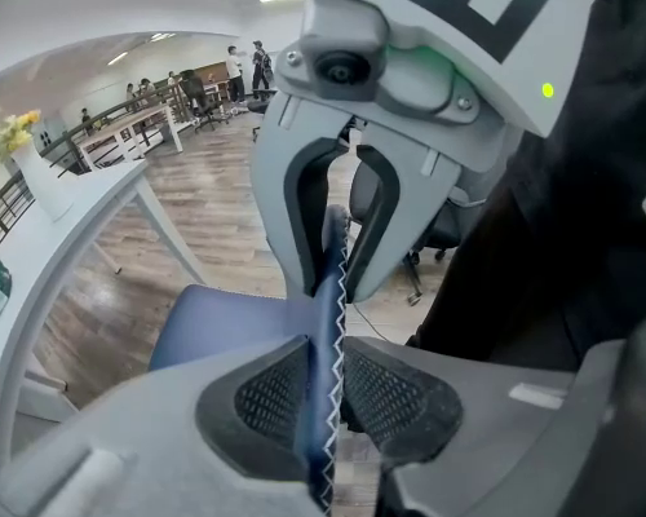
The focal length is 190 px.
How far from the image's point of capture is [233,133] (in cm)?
258.7

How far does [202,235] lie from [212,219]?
0.185 m

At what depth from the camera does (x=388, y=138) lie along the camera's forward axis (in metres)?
0.091

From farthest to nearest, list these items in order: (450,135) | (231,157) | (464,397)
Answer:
(231,157) > (450,135) > (464,397)

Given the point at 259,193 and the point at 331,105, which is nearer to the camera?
the point at 331,105

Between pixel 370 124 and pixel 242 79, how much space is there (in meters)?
5.862

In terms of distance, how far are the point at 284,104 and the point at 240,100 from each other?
558.1cm

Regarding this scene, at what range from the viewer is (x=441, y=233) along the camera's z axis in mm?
709

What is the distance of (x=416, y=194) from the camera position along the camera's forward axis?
0.326 feet

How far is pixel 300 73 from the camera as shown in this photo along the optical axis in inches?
2.85

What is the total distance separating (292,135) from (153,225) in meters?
0.817

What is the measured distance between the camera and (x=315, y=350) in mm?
85

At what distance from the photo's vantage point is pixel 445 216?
73.7 centimetres

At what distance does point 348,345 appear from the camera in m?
0.082

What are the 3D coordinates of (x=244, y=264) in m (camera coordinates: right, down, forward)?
(-0.497, 0.041, 1.193)

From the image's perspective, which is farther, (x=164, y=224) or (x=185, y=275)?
(x=185, y=275)

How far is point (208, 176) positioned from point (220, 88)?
378.0 cm

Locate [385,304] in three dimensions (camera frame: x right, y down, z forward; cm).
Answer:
(33.4, 24.9, 100.7)

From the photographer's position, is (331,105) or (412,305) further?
(412,305)

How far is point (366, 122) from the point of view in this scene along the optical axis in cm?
9.0

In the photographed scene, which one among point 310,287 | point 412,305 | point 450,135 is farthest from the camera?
point 412,305

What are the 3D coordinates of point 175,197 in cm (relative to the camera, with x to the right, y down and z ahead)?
(-151.3, -59.9, 164.3)

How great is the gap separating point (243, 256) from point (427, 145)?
4.205 feet
